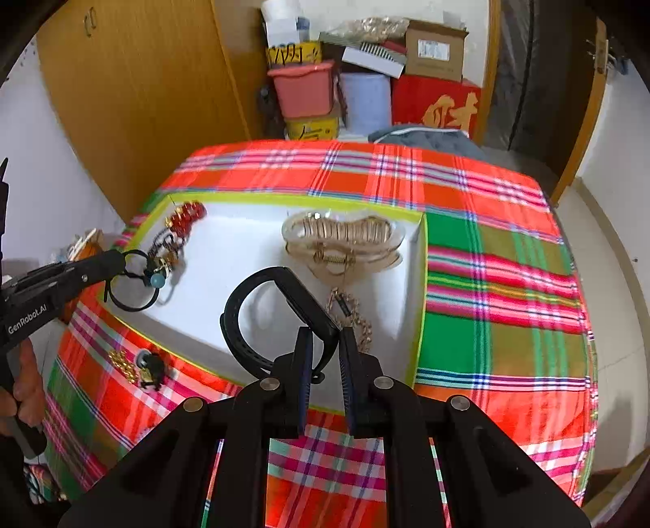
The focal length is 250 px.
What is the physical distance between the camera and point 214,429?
6.3cm

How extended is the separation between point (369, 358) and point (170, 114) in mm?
813

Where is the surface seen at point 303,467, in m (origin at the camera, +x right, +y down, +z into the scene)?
(-0.013, 0.119, 0.118)

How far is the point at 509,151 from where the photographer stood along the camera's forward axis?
1203 mm

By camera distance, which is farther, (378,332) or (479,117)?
(479,117)

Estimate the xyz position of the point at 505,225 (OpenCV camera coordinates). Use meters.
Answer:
(0.189, -0.049, 0.207)

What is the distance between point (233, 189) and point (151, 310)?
0.568 feet

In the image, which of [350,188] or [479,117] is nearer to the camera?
[350,188]

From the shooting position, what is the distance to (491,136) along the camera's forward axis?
117.5 cm

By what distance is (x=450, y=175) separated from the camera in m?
0.26

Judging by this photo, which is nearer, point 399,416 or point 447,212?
point 399,416

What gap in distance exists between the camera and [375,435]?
66 millimetres

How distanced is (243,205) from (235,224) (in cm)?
2.3

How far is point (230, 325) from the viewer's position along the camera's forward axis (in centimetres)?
12.8

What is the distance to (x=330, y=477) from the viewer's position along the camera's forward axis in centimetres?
11.4

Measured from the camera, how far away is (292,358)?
0.314ft

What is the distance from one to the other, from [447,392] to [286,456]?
0.11 meters
